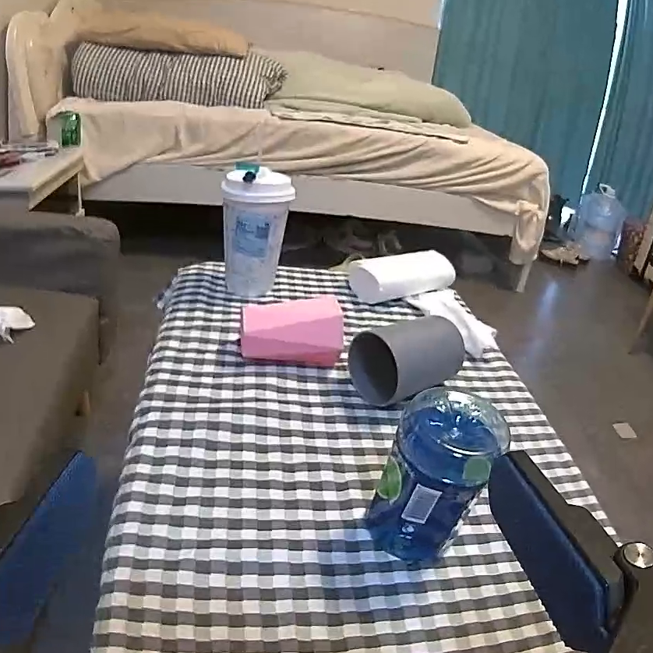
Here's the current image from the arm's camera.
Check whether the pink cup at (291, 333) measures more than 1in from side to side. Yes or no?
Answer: Yes
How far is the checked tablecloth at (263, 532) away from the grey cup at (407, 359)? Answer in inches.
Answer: 7.7
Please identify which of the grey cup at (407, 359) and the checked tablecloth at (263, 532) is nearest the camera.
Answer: checked tablecloth
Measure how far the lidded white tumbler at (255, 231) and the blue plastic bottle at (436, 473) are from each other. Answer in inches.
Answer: 14.3
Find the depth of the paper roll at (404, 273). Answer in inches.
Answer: 24.1
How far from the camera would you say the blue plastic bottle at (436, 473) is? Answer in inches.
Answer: 10.1
